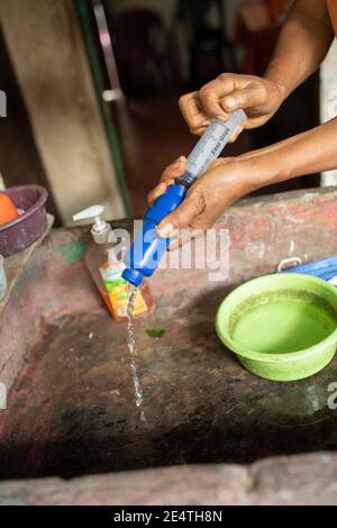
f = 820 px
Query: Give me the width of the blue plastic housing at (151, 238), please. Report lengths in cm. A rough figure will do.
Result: 4 cm
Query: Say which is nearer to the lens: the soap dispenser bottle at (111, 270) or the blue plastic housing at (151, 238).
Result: The blue plastic housing
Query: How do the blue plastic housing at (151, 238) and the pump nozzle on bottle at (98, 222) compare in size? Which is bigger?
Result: The blue plastic housing
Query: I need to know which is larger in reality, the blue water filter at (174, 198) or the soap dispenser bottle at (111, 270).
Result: The blue water filter
